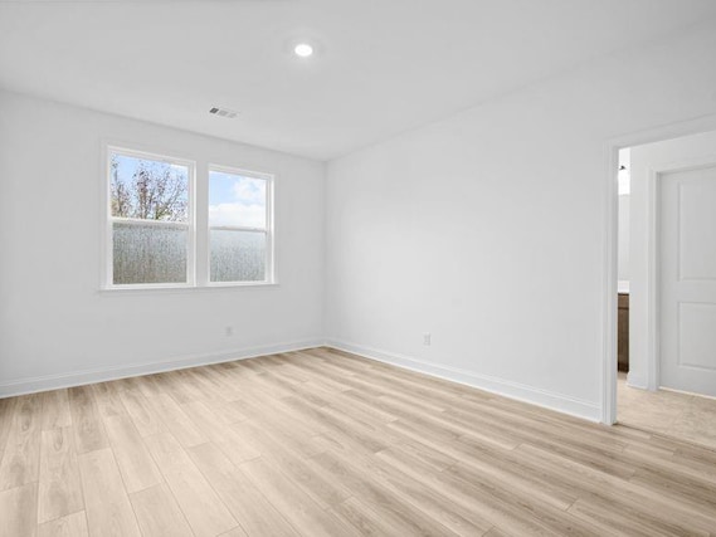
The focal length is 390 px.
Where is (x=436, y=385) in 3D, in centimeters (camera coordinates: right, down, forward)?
(75, 113, 379)

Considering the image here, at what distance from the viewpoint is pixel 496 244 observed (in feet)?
11.9

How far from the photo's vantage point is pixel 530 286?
338 cm

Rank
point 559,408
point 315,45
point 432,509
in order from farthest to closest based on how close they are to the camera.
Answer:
point 559,408 → point 315,45 → point 432,509

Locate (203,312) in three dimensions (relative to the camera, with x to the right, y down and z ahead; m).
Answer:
(-1.81, 0.51, 4.45)

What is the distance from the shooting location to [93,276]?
3686 millimetres

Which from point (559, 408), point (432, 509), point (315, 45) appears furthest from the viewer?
point (559, 408)

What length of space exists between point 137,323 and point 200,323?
67cm

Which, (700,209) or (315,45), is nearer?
(315,45)

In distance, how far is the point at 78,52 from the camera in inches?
106

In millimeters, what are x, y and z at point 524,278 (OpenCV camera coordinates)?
(1433, 87, 3417)

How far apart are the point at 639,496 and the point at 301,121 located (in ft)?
13.0

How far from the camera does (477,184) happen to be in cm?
376

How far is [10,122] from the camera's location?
3267 mm

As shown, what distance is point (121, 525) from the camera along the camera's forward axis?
1.68 metres

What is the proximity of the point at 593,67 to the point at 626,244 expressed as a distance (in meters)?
3.36

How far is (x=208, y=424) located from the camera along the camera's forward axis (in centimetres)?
278

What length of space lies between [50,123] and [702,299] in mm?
6141

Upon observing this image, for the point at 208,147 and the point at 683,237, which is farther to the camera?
the point at 208,147

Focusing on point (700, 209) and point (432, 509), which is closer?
point (432, 509)

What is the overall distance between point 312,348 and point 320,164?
105 inches

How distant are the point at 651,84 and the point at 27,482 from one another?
4.51m

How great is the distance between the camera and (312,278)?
5.56 meters
